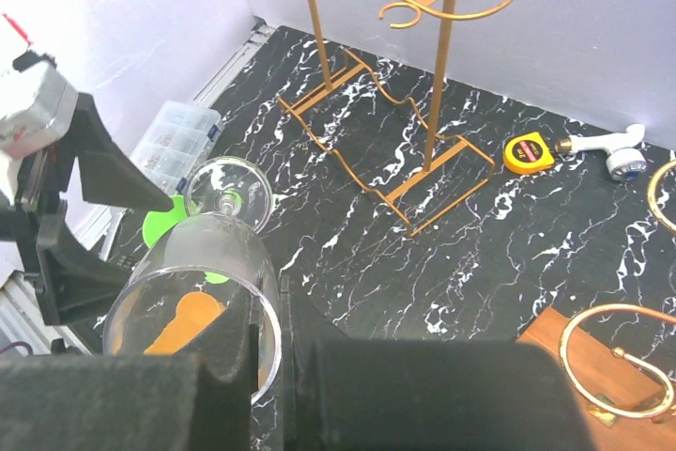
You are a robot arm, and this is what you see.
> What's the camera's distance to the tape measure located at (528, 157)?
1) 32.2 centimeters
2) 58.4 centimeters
2
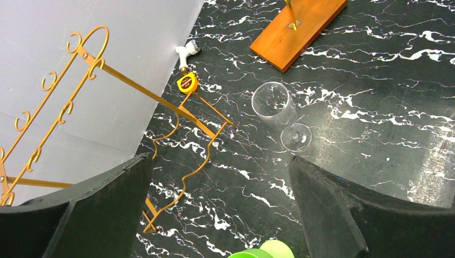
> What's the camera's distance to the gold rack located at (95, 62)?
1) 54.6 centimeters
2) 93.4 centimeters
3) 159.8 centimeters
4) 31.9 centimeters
4
